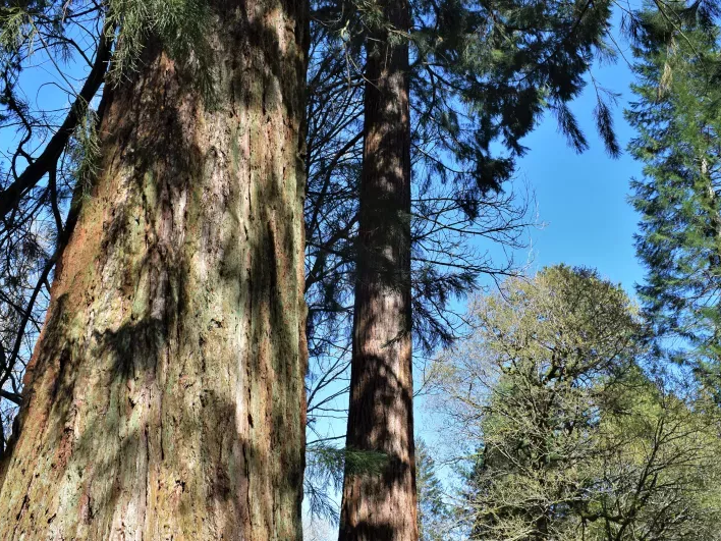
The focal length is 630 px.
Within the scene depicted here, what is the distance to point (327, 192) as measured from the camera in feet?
17.1

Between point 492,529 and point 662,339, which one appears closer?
point 492,529

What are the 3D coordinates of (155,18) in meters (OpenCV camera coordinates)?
(-0.43, -0.53, 1.32)

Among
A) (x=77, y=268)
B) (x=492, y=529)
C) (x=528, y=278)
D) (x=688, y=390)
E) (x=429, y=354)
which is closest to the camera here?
(x=77, y=268)

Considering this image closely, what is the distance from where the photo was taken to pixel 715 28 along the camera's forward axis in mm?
3702

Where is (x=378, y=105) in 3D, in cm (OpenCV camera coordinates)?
(14, -125, 477)

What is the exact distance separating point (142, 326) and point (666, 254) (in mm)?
14506

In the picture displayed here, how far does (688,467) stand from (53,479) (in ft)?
30.4

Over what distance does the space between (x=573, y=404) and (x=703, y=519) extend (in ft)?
7.57

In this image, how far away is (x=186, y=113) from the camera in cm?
134

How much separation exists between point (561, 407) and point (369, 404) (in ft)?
23.4

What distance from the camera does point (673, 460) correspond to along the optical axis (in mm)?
8276

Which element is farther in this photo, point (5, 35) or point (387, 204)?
point (387, 204)

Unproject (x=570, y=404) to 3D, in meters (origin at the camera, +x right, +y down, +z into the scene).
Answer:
(3.35, 2.14, 9.94)

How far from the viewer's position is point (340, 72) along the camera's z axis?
186 inches

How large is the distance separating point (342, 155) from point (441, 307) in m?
1.54

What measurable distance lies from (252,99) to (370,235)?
271 centimetres

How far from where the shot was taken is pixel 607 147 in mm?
5228

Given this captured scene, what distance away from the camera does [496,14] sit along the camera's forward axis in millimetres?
5405

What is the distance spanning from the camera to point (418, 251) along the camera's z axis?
16.3 ft

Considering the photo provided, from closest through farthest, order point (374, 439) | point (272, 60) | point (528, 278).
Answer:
point (272, 60)
point (374, 439)
point (528, 278)

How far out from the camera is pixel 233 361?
3.88 feet

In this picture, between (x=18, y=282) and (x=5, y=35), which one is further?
(x=18, y=282)
